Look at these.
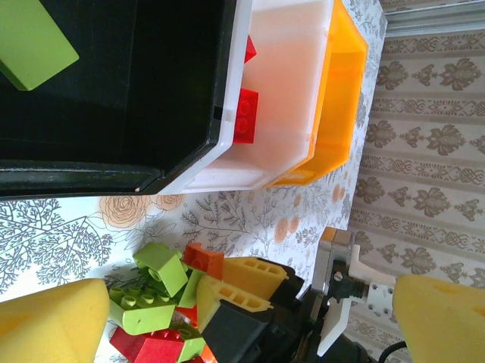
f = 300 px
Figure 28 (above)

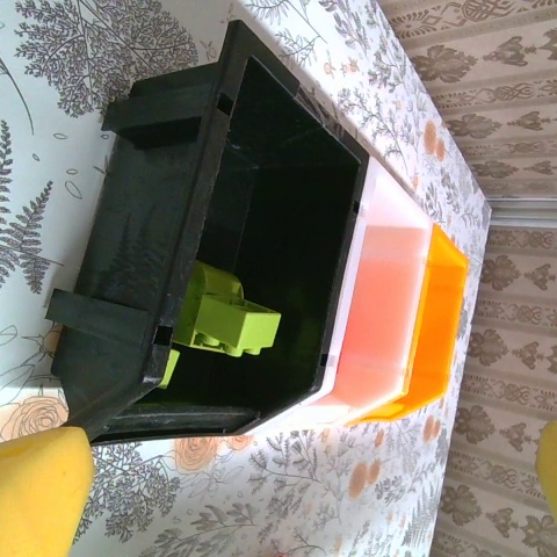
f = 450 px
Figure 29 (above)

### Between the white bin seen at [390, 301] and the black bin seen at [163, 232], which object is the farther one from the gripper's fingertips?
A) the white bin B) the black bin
A

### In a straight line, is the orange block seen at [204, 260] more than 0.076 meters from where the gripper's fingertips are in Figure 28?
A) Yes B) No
A

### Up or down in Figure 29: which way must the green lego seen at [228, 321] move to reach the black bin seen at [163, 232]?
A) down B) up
B

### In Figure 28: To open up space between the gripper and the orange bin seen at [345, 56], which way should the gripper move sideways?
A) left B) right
A

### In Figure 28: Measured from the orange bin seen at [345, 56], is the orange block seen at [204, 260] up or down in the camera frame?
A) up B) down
B

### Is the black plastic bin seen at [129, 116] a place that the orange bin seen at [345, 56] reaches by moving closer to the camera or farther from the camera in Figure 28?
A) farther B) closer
B

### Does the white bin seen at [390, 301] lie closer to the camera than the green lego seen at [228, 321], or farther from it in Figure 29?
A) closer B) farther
B

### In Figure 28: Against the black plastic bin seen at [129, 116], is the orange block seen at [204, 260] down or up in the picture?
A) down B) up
A

